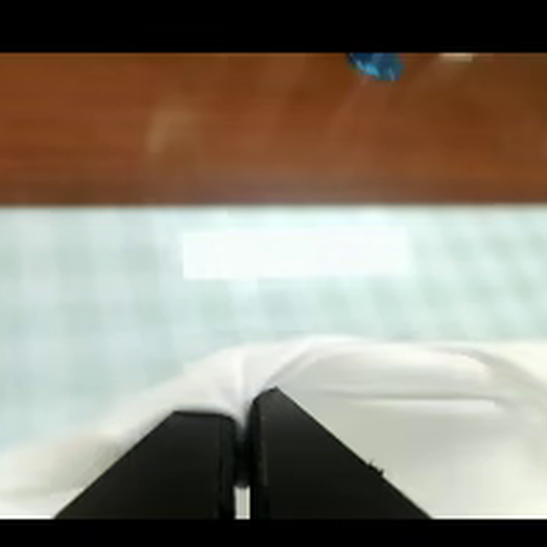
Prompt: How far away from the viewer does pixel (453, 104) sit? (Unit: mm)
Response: 2449 millimetres

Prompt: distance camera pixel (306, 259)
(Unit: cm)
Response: 86.5 centimetres

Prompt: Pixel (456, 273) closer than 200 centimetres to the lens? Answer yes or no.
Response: yes

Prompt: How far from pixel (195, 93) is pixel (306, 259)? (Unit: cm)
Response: 130.9 centimetres

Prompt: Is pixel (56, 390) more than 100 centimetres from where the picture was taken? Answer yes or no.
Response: no

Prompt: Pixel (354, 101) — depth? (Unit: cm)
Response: 226.6 centimetres

